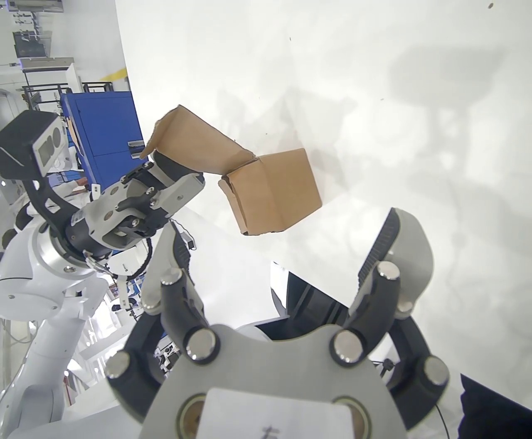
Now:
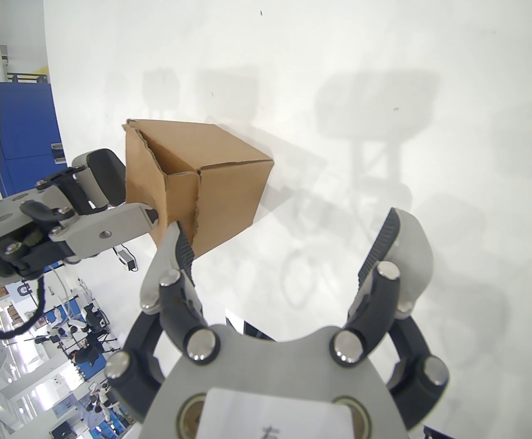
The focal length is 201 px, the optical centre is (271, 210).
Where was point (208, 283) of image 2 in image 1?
[257, 240]
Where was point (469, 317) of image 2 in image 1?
[448, 250]
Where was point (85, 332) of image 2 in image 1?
hidden
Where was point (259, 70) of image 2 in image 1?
[291, 79]
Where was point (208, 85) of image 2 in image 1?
[256, 91]
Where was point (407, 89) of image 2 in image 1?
[389, 84]
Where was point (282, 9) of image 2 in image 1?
[304, 36]
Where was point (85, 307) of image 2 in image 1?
hidden
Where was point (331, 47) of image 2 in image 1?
[338, 60]
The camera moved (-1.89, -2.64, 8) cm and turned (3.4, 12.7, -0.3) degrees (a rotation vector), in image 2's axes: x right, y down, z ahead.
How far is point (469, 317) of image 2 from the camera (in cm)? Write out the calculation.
In image 1: (448, 250)
Lens distortion: too large to triangulate
Estimated depth ~ 13.5 cm
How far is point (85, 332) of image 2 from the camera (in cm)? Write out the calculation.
In image 1: hidden, so can't triangulate
Estimated depth ~ 414.7 cm
